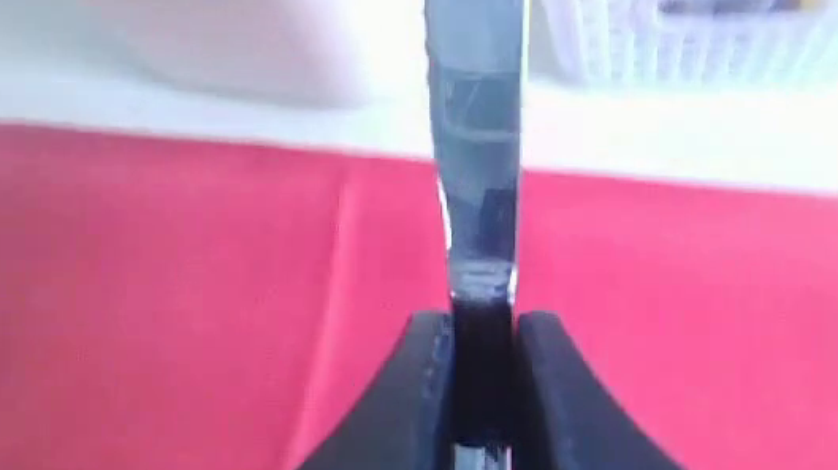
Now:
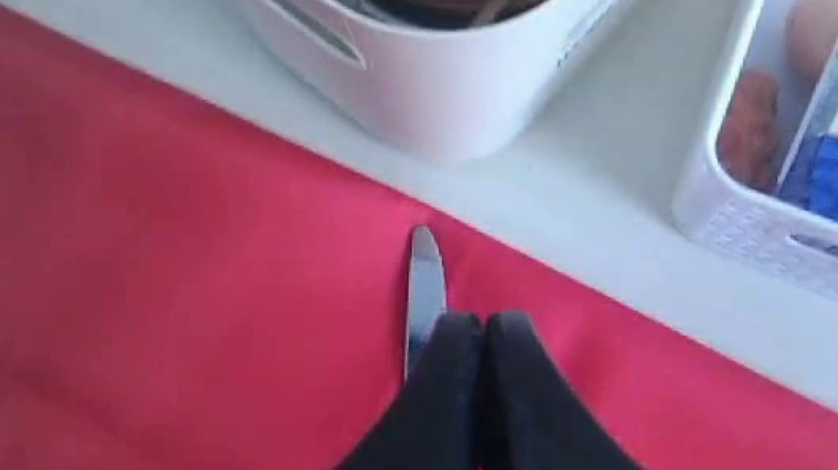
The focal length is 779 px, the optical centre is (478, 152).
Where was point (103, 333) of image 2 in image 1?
[4, 384]
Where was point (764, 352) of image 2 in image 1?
[692, 165]
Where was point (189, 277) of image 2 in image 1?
[80, 301]
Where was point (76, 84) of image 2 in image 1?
out of view
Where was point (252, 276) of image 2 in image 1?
[144, 277]
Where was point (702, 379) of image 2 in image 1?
[635, 212]
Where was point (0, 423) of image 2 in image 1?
out of view
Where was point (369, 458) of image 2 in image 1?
on the gripper
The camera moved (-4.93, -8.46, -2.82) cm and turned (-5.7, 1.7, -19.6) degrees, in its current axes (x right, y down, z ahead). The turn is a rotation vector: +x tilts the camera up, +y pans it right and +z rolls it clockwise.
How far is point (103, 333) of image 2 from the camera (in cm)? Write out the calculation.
In image 1: (4, 384)
Lens distortion: small
Corrected for the turn = (4, 384) rotated by (5.7, -1.7, 19.6) degrees = (-59, 132)
Disparity in y = 132 - 333 = -201 px
Pixels from centre = 132 - 152 = -20 px
Depth = (focal length * move down - pixels from centre * move ahead) / disparity = (779 * (-8.46) - (-20) * (-2.82)) / (-201) = (-6590.34 - 56.4) / (-201) = -6646.74 / (-201) = 33.1 cm
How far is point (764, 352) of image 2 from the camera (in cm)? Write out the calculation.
In image 1: (692, 165)
Lens distortion: small
Corrected for the turn = (692, 165) rotated by (5.7, -1.7, 19.6) degrees = (664, 156)
Disparity in y = 156 - 352 = -196 px
Pixels from centre = 156 - 152 = 4 px
Depth = (focal length * move down - pixels from centre * move ahead) / disparity = (779 * (-8.46) - 4 * (-2.82)) / (-196) = (-6590.34 - (-11.28)) / (-196) = -6579.06 / (-196) = 33.6 cm
